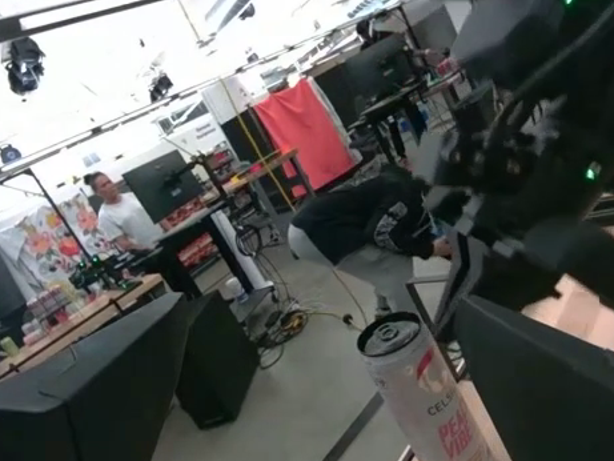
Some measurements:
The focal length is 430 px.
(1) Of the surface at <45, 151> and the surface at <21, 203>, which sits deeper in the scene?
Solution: the surface at <45, 151>
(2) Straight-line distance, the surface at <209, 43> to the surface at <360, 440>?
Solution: approx. 467cm
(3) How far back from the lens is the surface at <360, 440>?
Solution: approx. 177cm
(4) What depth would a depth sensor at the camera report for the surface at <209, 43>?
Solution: approx. 502cm
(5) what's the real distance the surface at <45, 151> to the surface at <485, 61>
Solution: approx. 474cm
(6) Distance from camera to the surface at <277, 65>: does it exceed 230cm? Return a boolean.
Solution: true
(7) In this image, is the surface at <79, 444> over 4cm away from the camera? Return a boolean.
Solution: true
